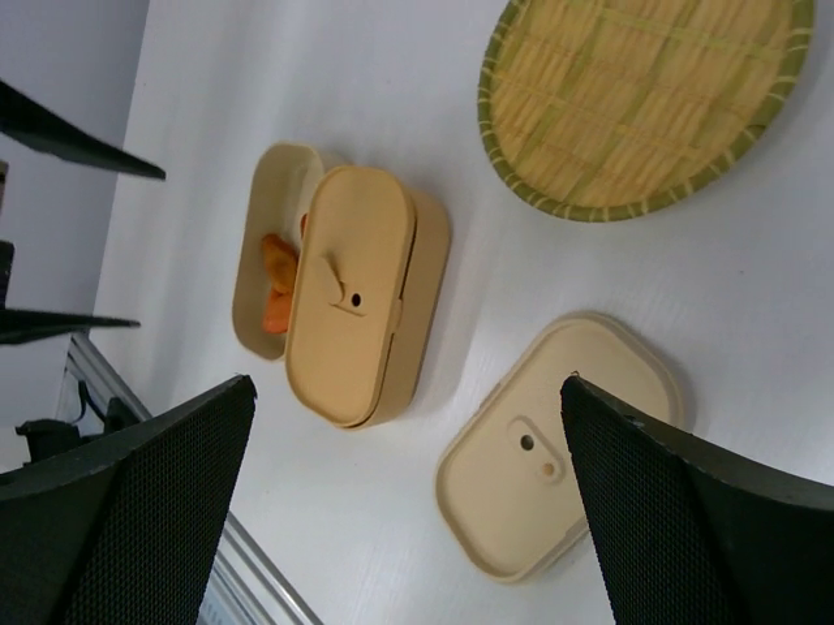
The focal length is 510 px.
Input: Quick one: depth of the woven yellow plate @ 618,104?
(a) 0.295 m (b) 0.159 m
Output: a
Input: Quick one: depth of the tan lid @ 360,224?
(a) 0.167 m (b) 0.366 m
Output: b
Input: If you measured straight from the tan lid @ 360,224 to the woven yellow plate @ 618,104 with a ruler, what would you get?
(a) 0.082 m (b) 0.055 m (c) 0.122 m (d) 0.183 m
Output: d
